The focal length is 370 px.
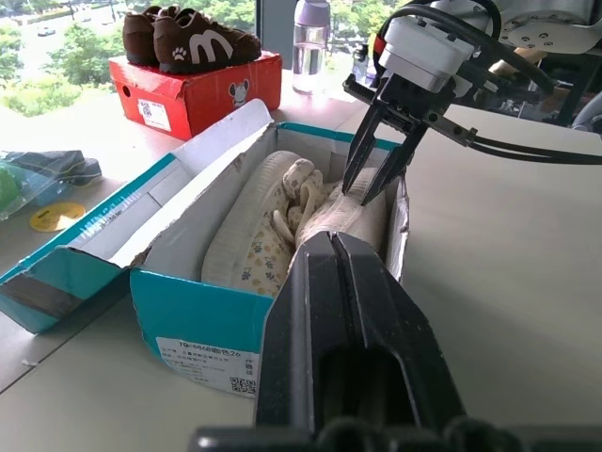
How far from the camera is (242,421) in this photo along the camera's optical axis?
0.212 m

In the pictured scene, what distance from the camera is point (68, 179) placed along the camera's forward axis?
0.376 meters

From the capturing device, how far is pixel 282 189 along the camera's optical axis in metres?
0.280

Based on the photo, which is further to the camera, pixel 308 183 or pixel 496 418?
pixel 308 183

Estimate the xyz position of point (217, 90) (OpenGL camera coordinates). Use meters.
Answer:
(-0.108, 0.186, -0.491)

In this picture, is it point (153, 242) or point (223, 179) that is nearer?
point (153, 242)

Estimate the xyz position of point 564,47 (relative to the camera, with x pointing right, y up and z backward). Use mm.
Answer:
(201, 138, -273)

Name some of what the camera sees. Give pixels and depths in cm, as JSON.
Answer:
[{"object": "small cream sneakers", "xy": [283, 221], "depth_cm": 26.7}]

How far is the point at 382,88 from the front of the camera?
247 millimetres

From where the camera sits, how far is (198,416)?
0.698 feet

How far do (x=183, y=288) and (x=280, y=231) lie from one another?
0.099 m

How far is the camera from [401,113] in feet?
0.819

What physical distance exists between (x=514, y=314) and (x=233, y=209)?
0.764 feet

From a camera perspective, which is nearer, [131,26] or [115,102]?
[131,26]

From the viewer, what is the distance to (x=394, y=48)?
0.217m

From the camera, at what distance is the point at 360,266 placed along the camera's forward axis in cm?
7.3

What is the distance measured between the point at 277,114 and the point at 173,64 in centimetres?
18.7

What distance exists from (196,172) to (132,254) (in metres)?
0.228
